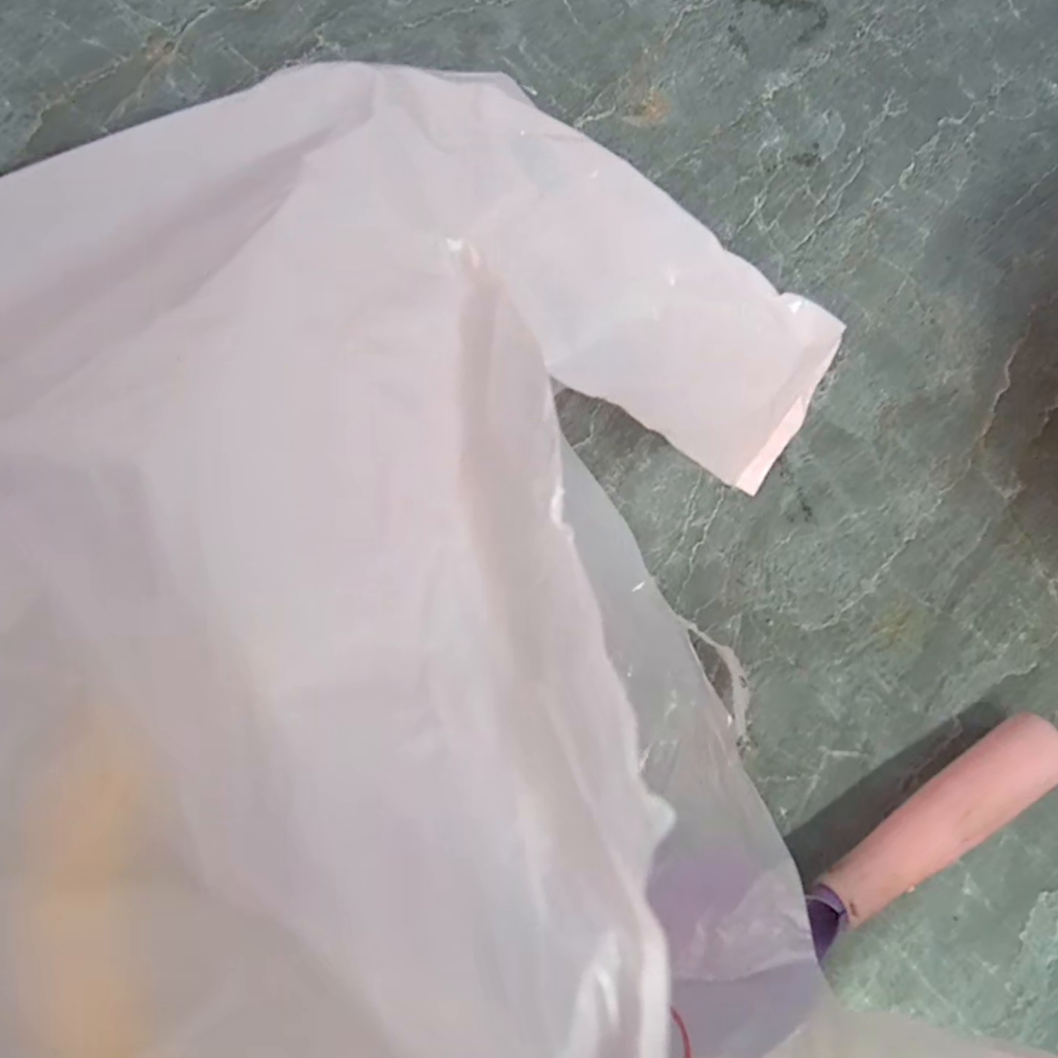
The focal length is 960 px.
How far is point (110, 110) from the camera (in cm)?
32.5
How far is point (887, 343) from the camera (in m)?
0.374
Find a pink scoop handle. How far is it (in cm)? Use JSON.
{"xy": [1015, 763], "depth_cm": 31.7}
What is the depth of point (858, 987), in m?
0.311
